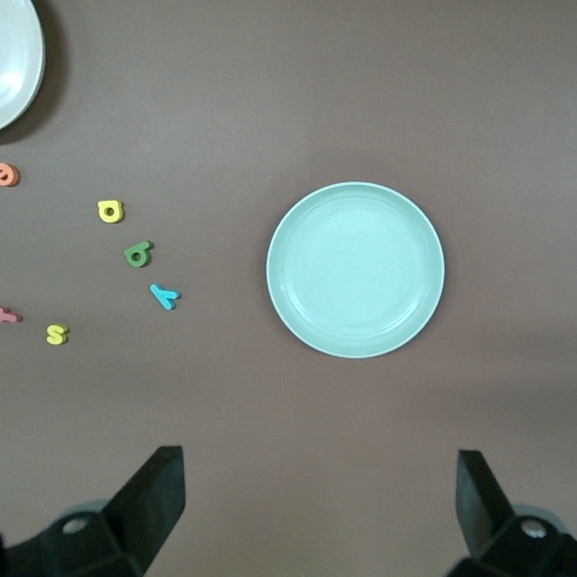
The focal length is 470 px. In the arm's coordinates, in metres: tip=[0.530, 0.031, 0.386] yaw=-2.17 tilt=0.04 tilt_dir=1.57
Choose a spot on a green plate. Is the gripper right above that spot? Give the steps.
Green plate: at (355, 269)
Where the gripper would land: (354, 295)
Error right in the picture ≈ 0.001 m
Error up in the picture ≈ 0.030 m
Picture right, in the arm's axes = (cos(yaw), sin(yaw)) = (cos(-2.17), sin(-2.17)) = (-0.564, -0.826)
Picture up, in the arm's axes = (-sin(yaw), cos(yaw)) = (0.826, -0.564)
Move = error right · picture right + error up · picture up = 0.001 · (-0.564, -0.826) + 0.030 · (0.826, -0.564) = (0.024, -0.018) m
Goal = tip + move = (0.530, 0.031) + (0.024, -0.018) = (0.554, 0.013) m
Distance to move = √(0.024² + (-0.018)²) = 0.030 m
Lined up (within 0.02 m)? 0.030 ≥ 0.02, so no
